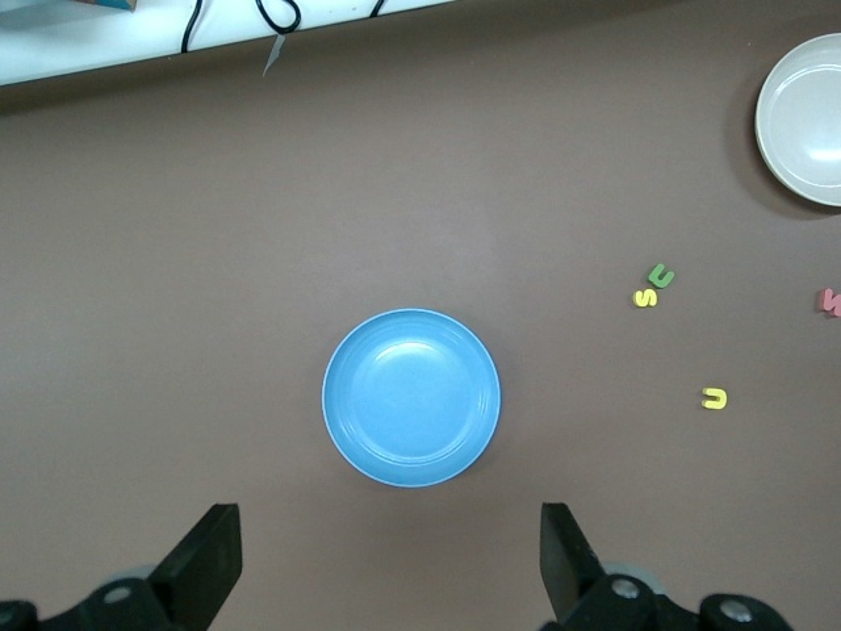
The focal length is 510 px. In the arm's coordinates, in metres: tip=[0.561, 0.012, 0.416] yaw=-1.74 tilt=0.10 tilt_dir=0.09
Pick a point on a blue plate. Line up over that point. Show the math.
Blue plate: at (410, 395)
Where the gripper would land: (425, 377)
Gap right in the image ≈ -0.018 m
Gap up in the image ≈ -0.020 m
Image right, in the arm's axes = (cos(yaw), sin(yaw)) = (cos(-1.74), sin(-1.74)) = (-0.168, -0.986)
Image up, in the arm's axes = (-sin(yaw), cos(yaw)) = (0.986, -0.168)
Move = gap right × image right + gap up × image up = -0.018 × (-0.168, -0.986) + (-0.020) × (0.986, -0.168) = (-0.017, 0.021) m
New position = tip + move = (0.561, 0.012) + (-0.017, 0.021) = (0.544, 0.033) m
Distance to move = √((-0.017)² + 0.021²) = 0.027 m
Already lined up (within 0.02 m)? 0.027 ≥ 0.02, so no
